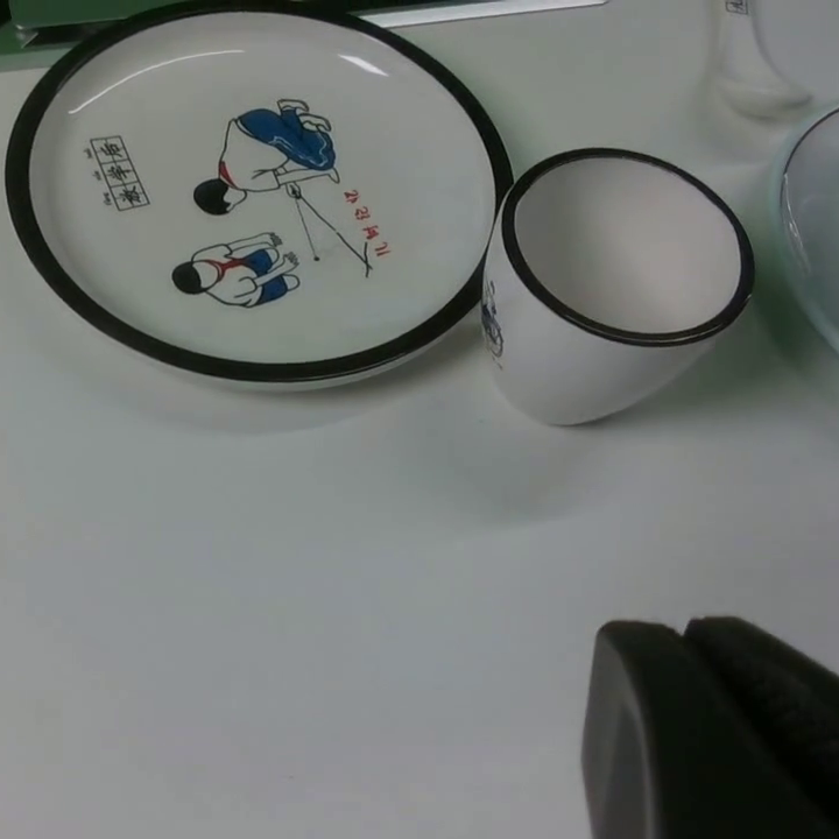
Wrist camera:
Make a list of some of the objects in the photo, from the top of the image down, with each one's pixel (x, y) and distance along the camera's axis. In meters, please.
- white ceramic spoon: [747, 79], 0.473 m
- white plate: [266, 192], 0.409 m
- white cup: [610, 273], 0.357 m

